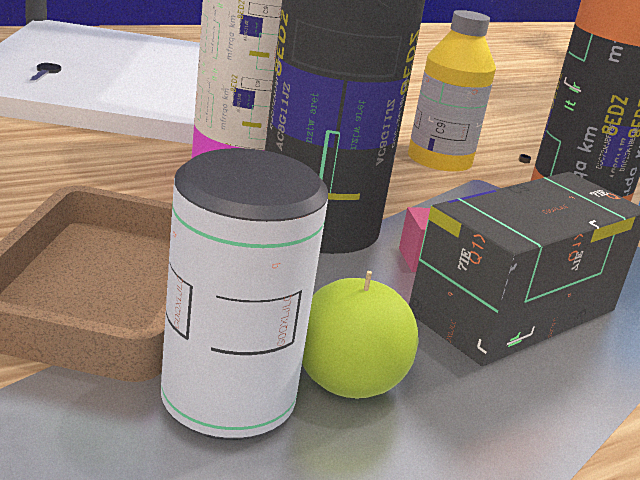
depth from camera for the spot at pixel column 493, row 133 roughly 82.4cm
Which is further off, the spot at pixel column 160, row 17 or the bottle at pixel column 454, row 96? the spot at pixel column 160, row 17
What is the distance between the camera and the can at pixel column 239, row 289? roughly 34.8cm
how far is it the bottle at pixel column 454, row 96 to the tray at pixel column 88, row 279 roughly 34.7cm
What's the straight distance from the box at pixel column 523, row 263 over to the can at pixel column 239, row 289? roughly 17.2cm
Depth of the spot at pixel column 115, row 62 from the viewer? roughly 79.9cm
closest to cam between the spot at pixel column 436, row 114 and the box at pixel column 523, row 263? the box at pixel column 523, row 263
